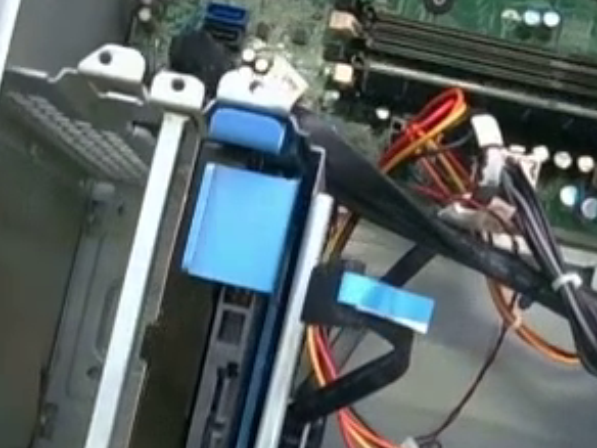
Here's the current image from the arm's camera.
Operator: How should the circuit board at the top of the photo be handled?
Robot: Hold it by its edges and guard against static discharge.
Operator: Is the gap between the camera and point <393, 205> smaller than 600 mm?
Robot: Yes.
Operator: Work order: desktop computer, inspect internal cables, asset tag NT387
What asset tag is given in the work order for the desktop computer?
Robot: Asset tag NT387
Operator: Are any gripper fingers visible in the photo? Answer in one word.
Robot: No
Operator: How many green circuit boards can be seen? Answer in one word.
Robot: One
